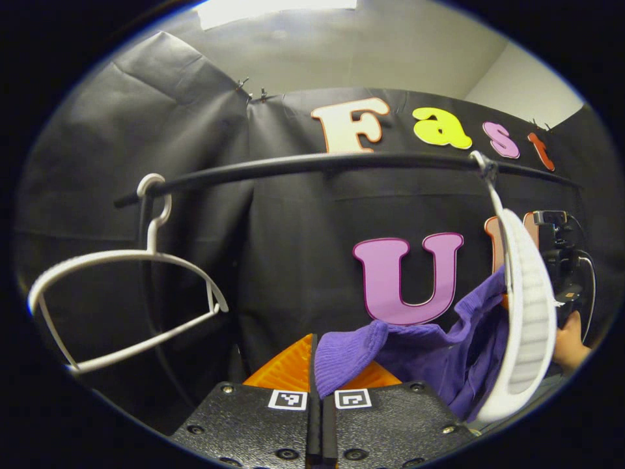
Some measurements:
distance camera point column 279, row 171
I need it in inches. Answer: 6.4 in
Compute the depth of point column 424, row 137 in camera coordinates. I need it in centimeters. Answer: 54.1 cm
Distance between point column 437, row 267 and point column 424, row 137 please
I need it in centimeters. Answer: 47.0 cm
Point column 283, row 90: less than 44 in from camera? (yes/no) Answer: yes
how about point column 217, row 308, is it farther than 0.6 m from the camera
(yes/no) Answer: no
